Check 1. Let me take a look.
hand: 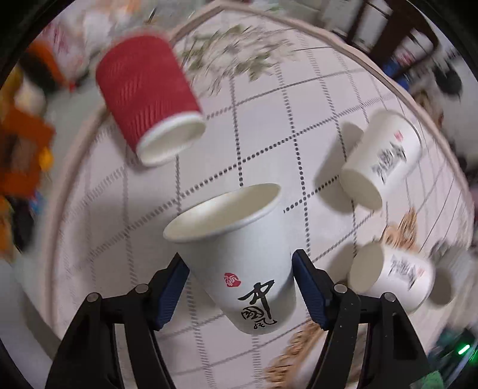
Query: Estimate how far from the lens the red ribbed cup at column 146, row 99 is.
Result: 11.8 centimeters
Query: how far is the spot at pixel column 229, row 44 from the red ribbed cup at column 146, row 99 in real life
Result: 18.4 centimeters
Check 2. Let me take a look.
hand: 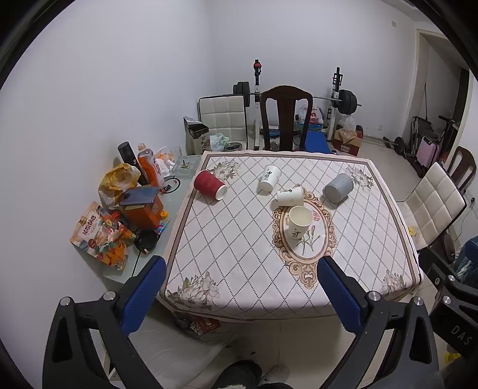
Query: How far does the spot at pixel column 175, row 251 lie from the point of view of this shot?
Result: 55.2 centimeters
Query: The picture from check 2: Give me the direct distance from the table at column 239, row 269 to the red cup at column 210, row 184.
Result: 31.9 centimeters
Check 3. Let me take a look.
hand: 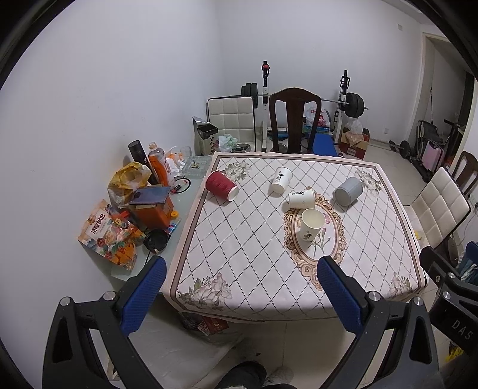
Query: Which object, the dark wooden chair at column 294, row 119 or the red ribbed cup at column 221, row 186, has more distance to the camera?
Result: the dark wooden chair
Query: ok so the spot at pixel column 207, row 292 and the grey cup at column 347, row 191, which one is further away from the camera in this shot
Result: the grey cup at column 347, row 191
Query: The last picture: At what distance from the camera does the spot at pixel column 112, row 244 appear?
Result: 47.3 centimeters
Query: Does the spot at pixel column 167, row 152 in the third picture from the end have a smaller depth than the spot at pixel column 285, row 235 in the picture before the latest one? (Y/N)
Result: Y
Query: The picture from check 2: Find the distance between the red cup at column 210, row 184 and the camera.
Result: 65.7 centimeters
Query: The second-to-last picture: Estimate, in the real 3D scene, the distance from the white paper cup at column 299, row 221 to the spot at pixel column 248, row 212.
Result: 20.4 centimeters
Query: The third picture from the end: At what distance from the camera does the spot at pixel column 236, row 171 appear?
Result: 18.3 centimeters
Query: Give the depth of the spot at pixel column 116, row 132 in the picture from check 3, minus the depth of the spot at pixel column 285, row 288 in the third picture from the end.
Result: 44.9 centimeters
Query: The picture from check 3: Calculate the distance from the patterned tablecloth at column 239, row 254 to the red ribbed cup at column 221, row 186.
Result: 25.6 centimeters
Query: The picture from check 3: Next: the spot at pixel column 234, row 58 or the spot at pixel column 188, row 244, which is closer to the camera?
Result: the spot at pixel column 188, row 244
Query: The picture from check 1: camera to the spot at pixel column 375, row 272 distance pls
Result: 13.6 centimeters
